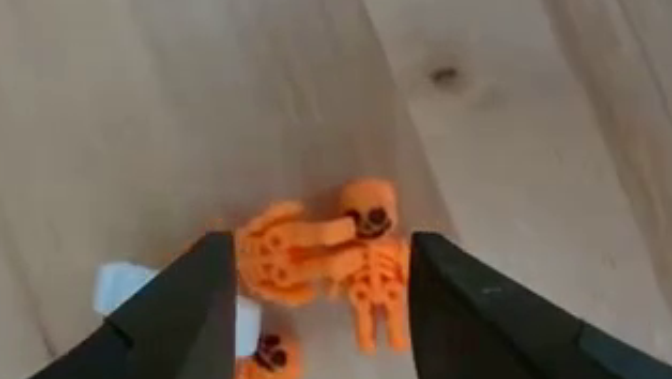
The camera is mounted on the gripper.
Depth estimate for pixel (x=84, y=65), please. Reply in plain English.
It's roughly 14.0 cm from the lens.
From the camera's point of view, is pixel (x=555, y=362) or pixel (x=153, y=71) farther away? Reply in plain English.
Probably pixel (x=153, y=71).
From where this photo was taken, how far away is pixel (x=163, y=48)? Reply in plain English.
About 13.9 cm from the camera.
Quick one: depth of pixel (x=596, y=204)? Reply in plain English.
It's roughly 14.3 cm from the lens.
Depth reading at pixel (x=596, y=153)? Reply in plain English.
Maybe 14.1 cm.
